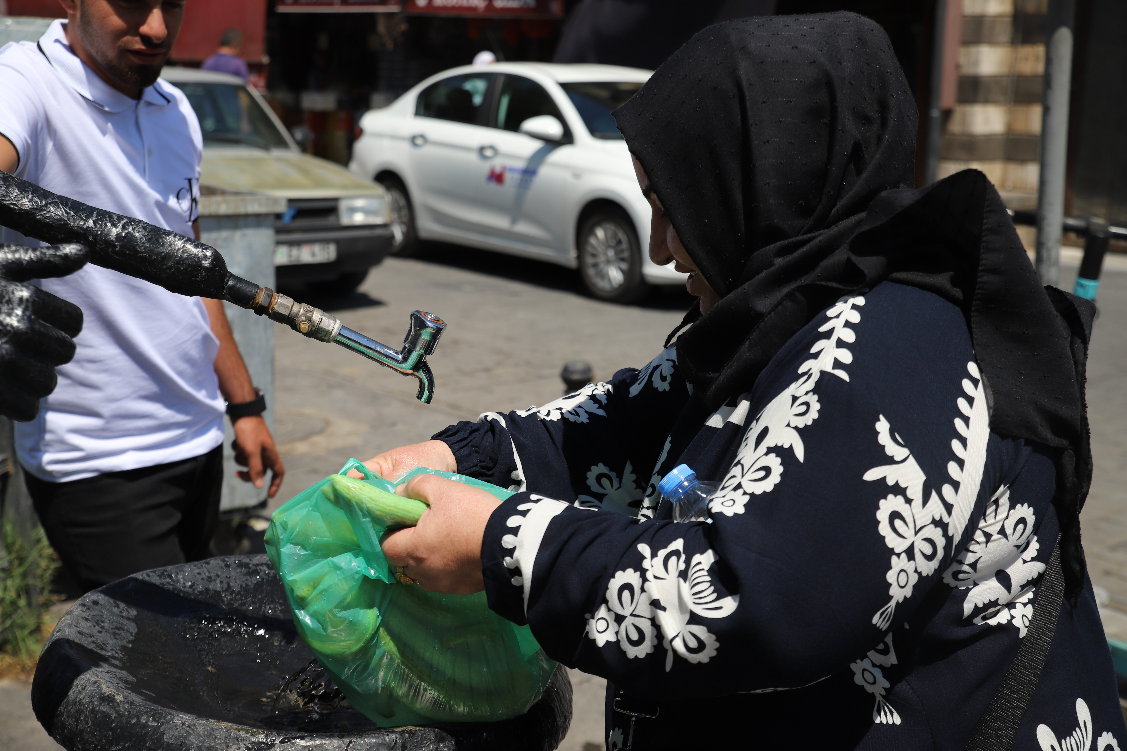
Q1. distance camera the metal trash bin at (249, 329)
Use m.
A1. Approx. 4.81 meters.

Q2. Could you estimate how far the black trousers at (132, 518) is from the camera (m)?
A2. Approx. 3.13 meters.

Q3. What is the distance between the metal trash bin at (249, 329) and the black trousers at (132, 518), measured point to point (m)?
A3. Approx. 1.73 meters.

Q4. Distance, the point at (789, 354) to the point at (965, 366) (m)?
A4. Approx. 0.22 meters.

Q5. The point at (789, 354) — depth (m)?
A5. Approx. 2.10 meters.

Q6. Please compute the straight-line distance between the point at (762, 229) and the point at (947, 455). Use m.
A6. Approx. 0.39 meters.

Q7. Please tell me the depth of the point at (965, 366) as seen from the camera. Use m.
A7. Approx. 2.09 meters.

